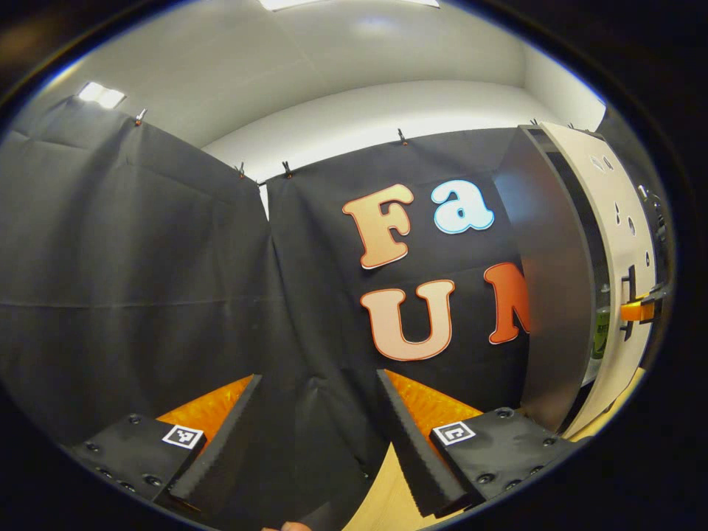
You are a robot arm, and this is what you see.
The range from the camera to pixel x=164, y=315 is 0.353 meters.
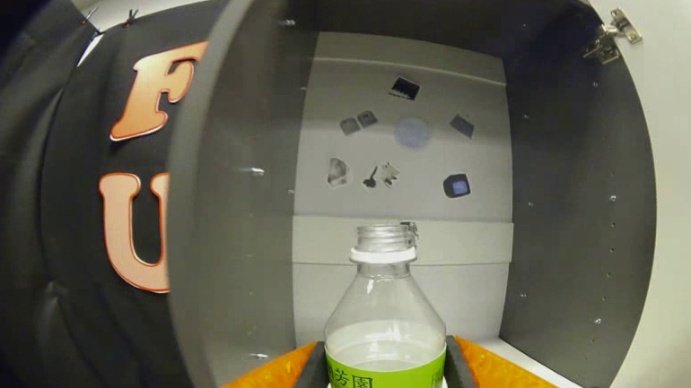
The range from the camera to pixel x=398, y=202 is 0.398 meters.
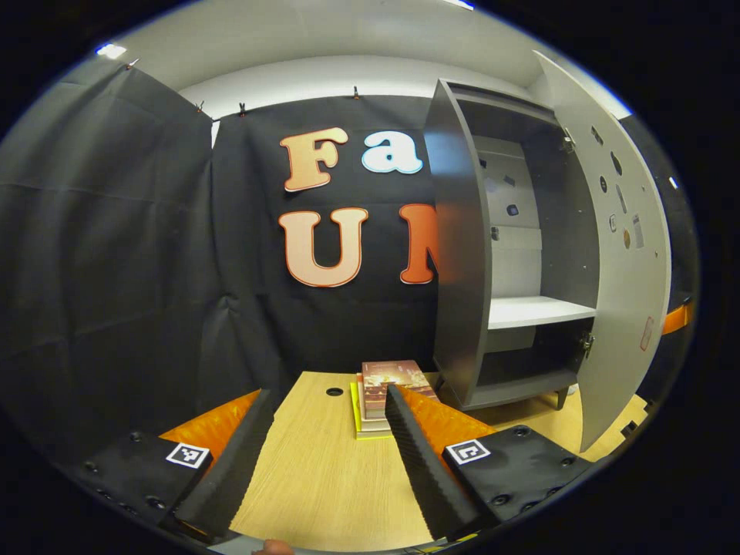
The range from the camera to pixel x=419, y=331 is 0.837 meters.
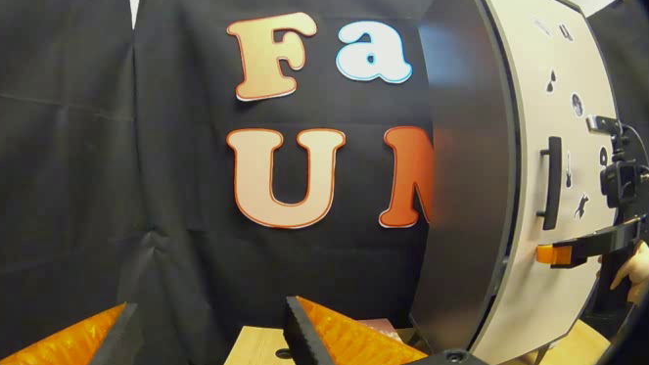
The range from the camera to pixel x=79, y=193 is 0.512 meters.
